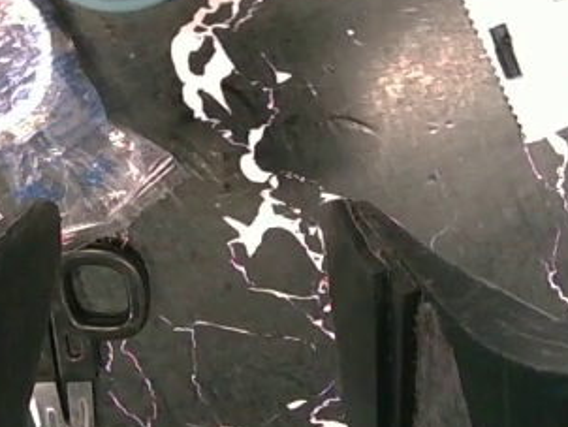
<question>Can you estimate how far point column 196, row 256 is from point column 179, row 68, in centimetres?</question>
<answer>approximately 5.8 cm</answer>
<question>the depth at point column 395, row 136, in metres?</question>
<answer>approximately 0.211 m</answer>
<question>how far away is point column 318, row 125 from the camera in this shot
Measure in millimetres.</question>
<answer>approximately 210 mm</answer>
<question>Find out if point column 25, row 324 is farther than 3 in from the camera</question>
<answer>yes</answer>
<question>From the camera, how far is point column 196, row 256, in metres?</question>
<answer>approximately 0.226 m</answer>
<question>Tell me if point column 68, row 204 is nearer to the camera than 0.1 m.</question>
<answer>no</answer>
